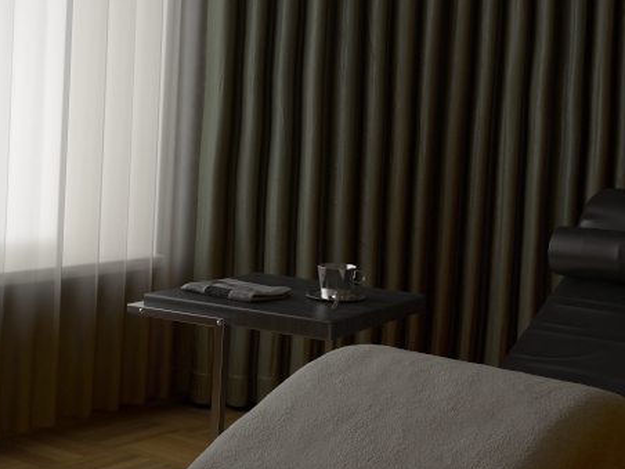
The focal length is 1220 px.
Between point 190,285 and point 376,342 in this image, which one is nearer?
point 190,285

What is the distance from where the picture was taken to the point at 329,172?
3910 mm

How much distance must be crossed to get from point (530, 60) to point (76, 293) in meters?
1.64

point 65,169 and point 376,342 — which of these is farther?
point 376,342

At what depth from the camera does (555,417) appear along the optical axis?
210cm

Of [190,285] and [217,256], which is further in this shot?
[217,256]

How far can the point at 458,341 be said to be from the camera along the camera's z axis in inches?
162

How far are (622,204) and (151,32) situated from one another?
4.93ft

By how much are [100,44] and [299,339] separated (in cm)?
111

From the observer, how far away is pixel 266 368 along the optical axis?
392cm

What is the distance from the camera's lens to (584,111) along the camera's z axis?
4.04 meters

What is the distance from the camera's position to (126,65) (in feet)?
11.9

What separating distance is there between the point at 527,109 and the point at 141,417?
158 centimetres

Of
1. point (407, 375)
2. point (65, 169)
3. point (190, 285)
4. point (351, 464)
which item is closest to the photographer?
point (351, 464)

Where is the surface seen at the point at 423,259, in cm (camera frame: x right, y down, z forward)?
(36, 8, 400)

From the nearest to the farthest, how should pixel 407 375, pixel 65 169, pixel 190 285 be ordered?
pixel 407 375 < pixel 190 285 < pixel 65 169

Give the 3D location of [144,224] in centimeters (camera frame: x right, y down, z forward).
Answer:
(-51, -3, 378)

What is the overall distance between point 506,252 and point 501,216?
12 centimetres

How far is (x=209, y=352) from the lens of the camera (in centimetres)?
394

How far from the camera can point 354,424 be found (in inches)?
86.5

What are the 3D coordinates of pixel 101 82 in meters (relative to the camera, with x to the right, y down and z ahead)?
(-0.61, -0.44, 3.56)

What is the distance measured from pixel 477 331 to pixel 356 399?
195 cm

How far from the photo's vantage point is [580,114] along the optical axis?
3.97 m
